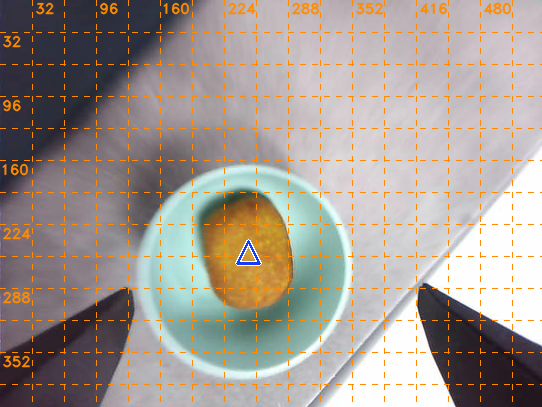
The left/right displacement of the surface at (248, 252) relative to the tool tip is 2 centimeters left.
